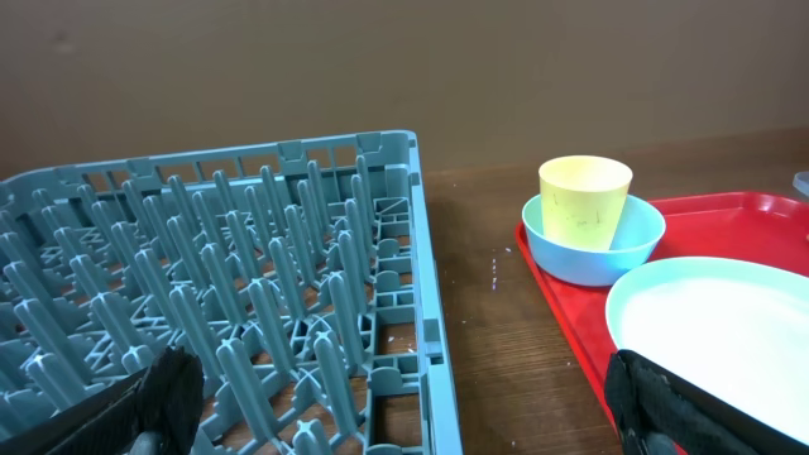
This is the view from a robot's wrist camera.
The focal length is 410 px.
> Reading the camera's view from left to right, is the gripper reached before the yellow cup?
yes
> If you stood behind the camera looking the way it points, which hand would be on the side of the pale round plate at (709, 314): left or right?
right
